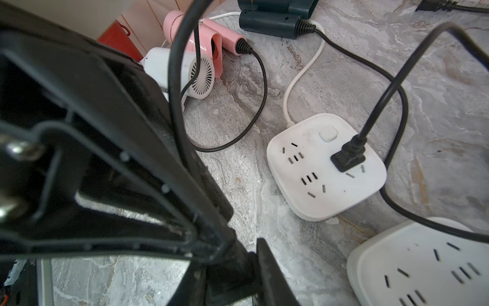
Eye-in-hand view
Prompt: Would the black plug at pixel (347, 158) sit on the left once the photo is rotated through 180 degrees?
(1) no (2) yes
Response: 2

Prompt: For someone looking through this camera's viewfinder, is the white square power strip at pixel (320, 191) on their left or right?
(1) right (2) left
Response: 1

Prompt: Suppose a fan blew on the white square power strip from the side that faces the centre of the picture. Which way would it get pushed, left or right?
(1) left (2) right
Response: 2

